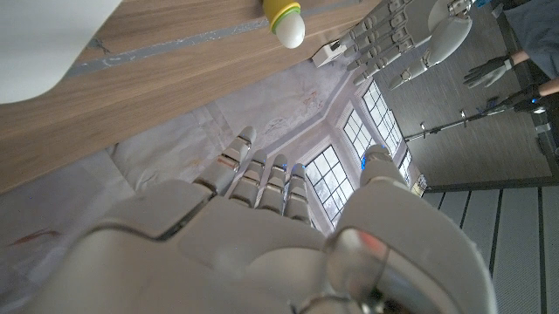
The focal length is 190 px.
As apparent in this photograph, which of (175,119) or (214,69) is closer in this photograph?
(214,69)

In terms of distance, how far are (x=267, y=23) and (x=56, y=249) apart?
0.529 metres

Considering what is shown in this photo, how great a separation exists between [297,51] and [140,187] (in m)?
0.545

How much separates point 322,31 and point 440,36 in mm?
379

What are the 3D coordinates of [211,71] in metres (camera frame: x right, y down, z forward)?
(-0.143, -0.171, 0.390)

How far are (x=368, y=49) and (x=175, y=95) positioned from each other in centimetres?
39.1

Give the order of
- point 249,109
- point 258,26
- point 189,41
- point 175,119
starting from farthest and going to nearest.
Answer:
point 249,109
point 175,119
point 258,26
point 189,41

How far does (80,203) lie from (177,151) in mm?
192

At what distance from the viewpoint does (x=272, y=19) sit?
287 mm

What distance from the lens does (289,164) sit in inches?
24.19

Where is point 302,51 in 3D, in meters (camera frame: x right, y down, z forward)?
(0.065, -0.344, 0.644)

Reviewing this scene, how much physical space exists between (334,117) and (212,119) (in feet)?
1.591

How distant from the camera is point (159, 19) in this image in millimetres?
212

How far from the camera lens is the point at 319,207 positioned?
0.648 metres

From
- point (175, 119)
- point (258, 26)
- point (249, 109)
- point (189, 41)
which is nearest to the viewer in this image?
point (189, 41)

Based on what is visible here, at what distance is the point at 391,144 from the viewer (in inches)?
37.97

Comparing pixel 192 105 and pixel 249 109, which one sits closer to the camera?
pixel 192 105

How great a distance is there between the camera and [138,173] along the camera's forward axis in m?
0.425

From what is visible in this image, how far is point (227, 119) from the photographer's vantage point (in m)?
0.548

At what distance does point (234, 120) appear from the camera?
1.830 ft

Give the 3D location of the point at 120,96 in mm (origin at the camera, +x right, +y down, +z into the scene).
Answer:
(-240, -93, 288)

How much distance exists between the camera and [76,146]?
13.05 inches

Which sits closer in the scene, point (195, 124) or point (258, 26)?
point (258, 26)
